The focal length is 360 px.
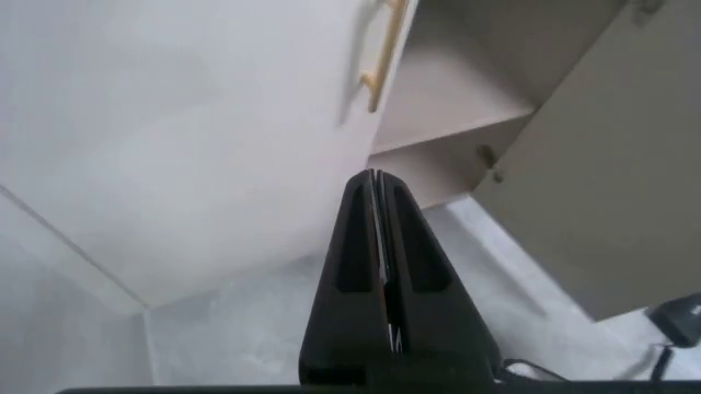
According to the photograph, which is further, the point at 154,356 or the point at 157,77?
the point at 154,356

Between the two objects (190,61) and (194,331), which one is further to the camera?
(194,331)

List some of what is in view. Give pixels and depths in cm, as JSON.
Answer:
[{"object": "gold door handle", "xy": [387, 58], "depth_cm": 32.0}]

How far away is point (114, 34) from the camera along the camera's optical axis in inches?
8.67

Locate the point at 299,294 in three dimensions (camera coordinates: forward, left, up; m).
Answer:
(0.738, 0.104, -0.192)

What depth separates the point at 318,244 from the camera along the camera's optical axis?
75.7 centimetres

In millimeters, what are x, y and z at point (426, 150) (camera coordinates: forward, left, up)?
(899, -192, 129)

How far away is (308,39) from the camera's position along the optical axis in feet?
0.96

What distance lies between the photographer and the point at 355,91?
1.246ft

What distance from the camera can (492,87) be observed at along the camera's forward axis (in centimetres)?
66.2

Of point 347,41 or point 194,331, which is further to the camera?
point 194,331

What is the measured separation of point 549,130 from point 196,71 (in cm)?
63.5

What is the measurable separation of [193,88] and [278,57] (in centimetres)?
7.3

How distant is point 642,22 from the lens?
1.602ft

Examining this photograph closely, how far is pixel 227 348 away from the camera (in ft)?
2.18

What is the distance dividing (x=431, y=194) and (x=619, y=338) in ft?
1.98

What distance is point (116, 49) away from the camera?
22.9 cm

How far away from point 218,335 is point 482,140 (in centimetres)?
69.5
